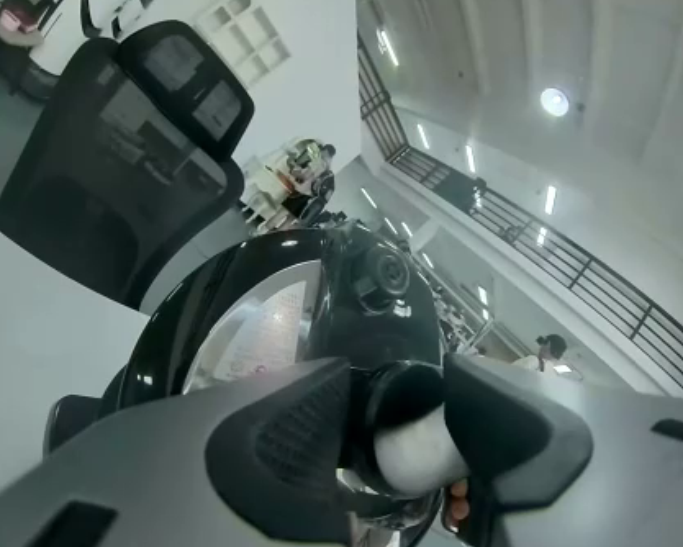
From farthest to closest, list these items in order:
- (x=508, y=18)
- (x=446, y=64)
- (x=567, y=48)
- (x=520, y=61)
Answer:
(x=446, y=64), (x=520, y=61), (x=508, y=18), (x=567, y=48)

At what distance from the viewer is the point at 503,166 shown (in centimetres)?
496.7

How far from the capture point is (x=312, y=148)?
351.8 centimetres

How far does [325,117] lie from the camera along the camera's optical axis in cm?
341.6

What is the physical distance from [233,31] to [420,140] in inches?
227.42

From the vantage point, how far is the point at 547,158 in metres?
4.11

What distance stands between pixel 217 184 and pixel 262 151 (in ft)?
10.49

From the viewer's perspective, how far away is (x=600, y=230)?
3.60 m

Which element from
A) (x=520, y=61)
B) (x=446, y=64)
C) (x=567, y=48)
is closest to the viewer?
(x=567, y=48)

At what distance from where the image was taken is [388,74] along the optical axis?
224.91 inches

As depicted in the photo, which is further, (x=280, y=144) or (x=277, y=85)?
(x=280, y=144)

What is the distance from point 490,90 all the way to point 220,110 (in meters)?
7.13

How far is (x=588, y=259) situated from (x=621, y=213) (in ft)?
5.26

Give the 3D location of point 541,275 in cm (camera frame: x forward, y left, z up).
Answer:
(346.1, -342.8, -15.0)

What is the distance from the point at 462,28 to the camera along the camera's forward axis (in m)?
3.58

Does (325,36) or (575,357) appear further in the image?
(575,357)

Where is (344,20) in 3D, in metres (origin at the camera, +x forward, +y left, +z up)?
(2.441, 0.152, 3.469)

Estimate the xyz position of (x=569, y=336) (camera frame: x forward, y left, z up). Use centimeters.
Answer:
(327.5, -393.2, -130.4)

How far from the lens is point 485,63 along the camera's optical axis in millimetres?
4019

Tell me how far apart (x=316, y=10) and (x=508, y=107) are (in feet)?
16.54

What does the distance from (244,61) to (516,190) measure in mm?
5970

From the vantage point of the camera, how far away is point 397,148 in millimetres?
6279
